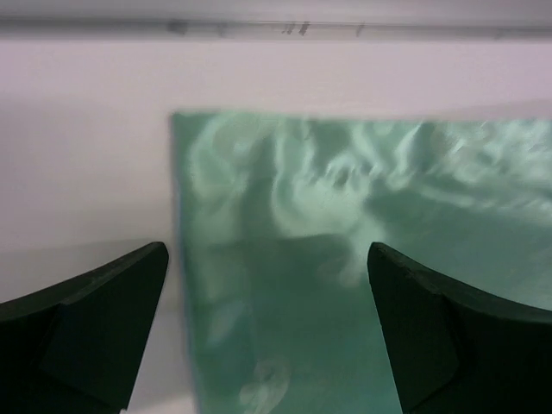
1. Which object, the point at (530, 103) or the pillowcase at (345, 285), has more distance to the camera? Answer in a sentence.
It's the point at (530, 103).
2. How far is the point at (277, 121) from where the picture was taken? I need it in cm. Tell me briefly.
About 16.5 cm.
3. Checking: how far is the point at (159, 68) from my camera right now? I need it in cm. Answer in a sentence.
The camera is 15.1 cm from the point at (159, 68).
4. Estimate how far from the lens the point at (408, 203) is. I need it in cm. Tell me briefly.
Somewhere near 18.4 cm.
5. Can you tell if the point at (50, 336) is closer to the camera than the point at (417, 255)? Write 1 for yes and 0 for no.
1
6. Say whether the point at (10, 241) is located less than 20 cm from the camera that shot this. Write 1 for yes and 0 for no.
1
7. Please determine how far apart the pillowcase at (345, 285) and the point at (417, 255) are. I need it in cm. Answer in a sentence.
They're about 4.5 cm apart.
